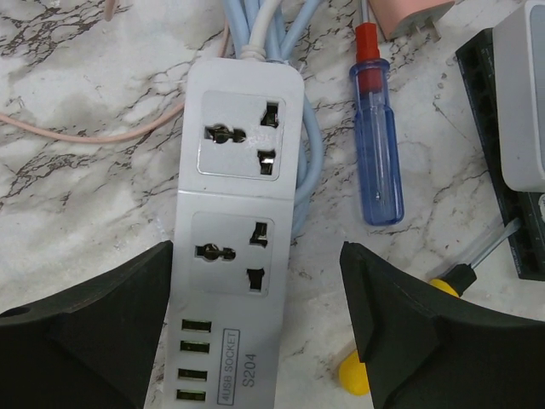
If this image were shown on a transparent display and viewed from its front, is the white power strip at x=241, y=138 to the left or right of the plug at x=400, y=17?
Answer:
left
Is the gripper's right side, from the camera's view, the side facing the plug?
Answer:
yes
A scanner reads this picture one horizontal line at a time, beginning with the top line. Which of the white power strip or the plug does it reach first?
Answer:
the plug
